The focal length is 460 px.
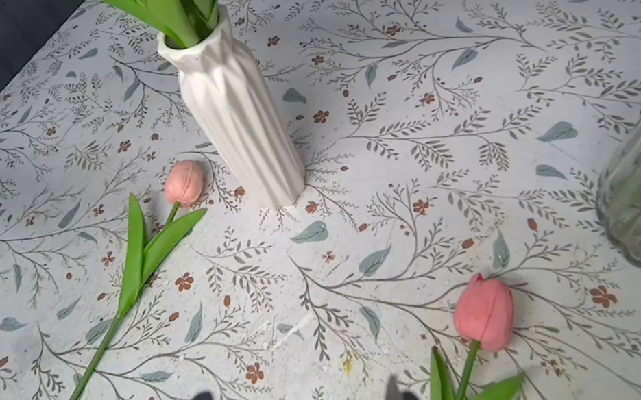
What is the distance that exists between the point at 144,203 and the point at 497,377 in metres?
0.36

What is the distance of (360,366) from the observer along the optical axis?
346 mm

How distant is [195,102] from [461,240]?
0.23 metres

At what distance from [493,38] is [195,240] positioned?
352mm

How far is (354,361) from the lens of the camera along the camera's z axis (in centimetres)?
34.9

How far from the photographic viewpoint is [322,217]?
0.41 metres

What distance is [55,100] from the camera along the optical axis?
61.6 centimetres

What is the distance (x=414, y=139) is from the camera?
429 millimetres

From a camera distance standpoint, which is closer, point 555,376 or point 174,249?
point 555,376

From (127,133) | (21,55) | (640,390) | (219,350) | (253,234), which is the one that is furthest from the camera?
(21,55)

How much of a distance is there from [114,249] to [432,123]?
0.33 metres

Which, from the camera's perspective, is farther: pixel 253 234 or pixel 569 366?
pixel 253 234

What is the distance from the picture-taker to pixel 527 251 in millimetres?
354

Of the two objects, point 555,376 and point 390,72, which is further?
point 390,72

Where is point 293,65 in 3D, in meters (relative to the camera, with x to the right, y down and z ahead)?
(-0.033, -0.148, 0.527)

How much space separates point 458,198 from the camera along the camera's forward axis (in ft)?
1.28

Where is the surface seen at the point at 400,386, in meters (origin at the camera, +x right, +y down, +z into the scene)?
(0.054, 0.119, 0.333)

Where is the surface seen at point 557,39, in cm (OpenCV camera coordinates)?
(23.1, -14.8, 44.4)

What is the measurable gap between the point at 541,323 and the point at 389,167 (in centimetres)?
16.7

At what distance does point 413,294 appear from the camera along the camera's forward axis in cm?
36.1

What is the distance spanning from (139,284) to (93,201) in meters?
0.14

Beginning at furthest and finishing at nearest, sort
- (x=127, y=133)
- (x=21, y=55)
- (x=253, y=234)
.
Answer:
(x=21, y=55) > (x=127, y=133) > (x=253, y=234)

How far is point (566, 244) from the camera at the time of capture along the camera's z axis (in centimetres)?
35.0
